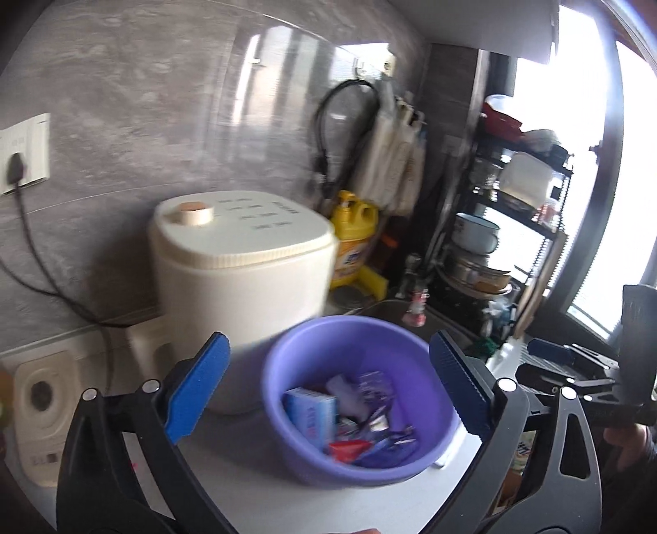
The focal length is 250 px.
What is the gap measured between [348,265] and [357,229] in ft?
0.304

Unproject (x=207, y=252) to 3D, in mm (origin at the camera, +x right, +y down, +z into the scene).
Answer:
(-93, -9, 180)

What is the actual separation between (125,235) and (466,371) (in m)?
0.412

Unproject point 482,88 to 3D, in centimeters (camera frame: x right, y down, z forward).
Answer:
(47.3, -53.4, 52.3)

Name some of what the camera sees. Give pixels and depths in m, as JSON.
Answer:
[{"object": "trash", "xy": [352, 418], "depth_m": 0.268}, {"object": "purple bucket", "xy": [311, 362], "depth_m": 0.290}, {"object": "cream cooker", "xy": [242, 279], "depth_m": 0.195}]

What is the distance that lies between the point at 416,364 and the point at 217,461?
0.281 metres

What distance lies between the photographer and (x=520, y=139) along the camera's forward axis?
0.425 meters

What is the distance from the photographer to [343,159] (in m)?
0.532

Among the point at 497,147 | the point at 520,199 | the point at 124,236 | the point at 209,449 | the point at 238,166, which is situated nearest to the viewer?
the point at 209,449

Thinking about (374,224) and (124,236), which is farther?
(374,224)

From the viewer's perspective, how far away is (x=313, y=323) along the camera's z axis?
0.888ft

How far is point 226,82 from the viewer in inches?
11.10

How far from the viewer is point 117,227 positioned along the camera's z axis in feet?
0.873

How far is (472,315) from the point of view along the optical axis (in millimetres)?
589

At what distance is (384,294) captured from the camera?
0.630 m

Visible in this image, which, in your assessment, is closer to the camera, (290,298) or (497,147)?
(290,298)

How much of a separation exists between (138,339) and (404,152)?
2.033 feet

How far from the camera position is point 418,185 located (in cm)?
63.5
